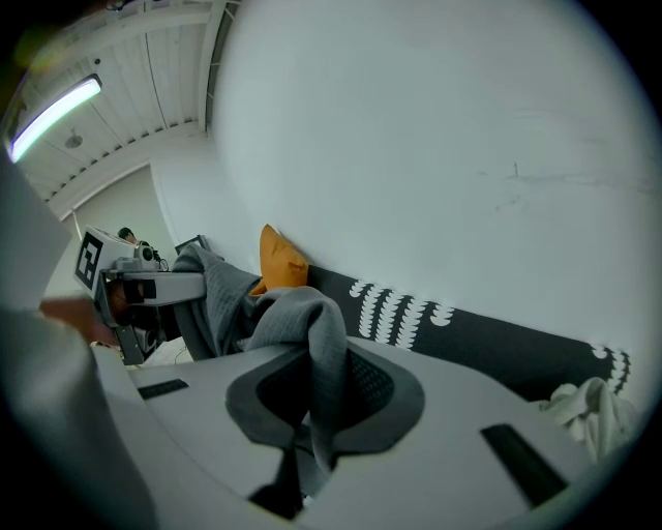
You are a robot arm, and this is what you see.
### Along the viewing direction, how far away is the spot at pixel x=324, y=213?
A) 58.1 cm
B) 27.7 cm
A)

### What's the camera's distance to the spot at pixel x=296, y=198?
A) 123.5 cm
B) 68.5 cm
B)

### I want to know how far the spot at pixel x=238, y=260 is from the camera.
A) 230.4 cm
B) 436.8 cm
A)

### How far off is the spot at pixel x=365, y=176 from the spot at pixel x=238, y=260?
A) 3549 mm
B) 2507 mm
B)

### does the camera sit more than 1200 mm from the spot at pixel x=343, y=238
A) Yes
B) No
B)

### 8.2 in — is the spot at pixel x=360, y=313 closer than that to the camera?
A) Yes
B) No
B)

